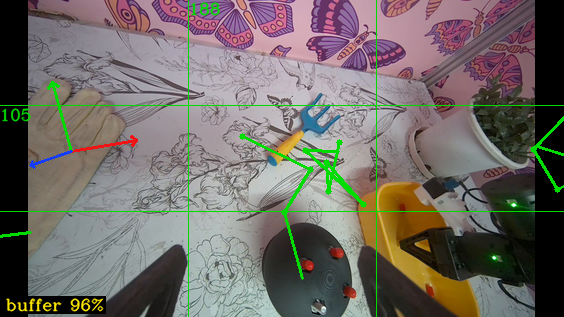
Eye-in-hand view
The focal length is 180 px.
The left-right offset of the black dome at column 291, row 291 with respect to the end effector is 21 millimetres right.
